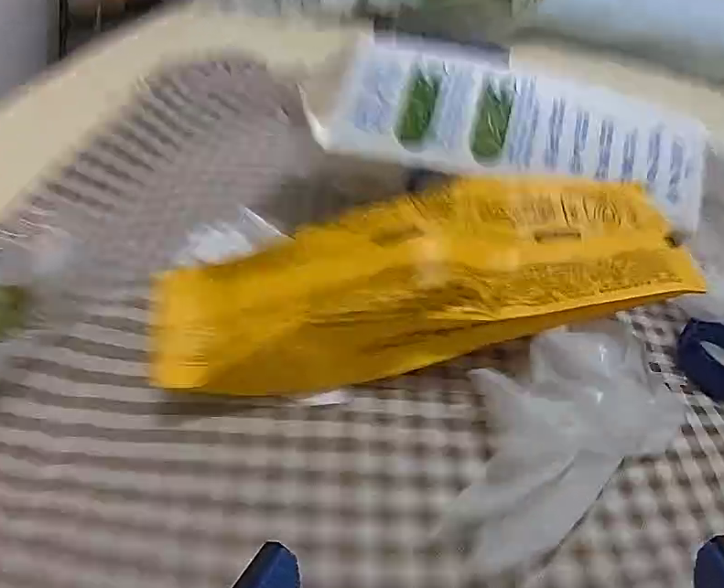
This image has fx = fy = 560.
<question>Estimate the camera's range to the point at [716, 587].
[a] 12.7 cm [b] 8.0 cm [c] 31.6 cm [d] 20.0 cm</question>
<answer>b</answer>
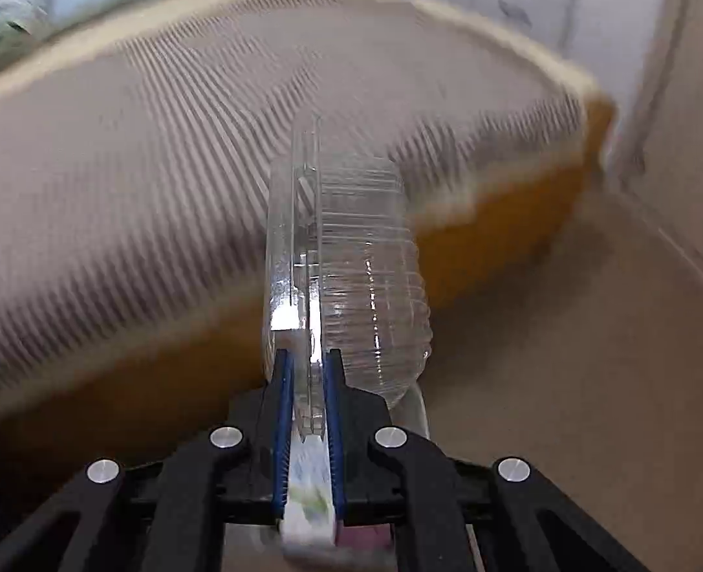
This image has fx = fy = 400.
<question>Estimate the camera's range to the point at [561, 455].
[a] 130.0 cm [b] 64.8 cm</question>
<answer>b</answer>
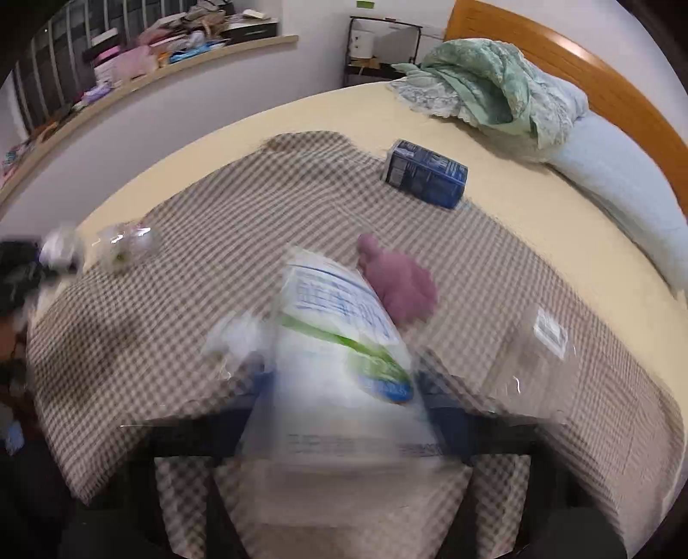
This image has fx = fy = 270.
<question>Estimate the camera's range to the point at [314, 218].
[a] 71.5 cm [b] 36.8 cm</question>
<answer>b</answer>
